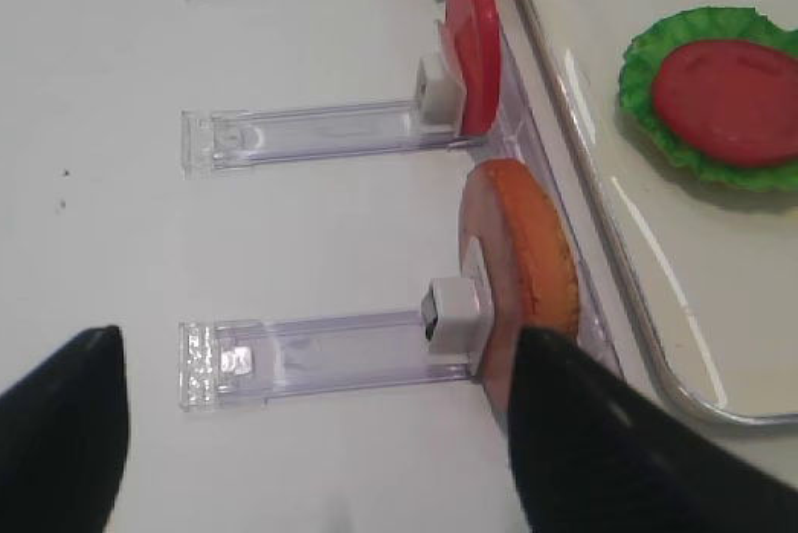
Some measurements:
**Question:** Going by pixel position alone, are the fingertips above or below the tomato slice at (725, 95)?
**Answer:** Below

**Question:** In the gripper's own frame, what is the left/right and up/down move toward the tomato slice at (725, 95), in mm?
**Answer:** Right: 205 mm / down: 25 mm

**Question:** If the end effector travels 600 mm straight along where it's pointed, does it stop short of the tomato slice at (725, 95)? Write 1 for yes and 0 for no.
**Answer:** 0

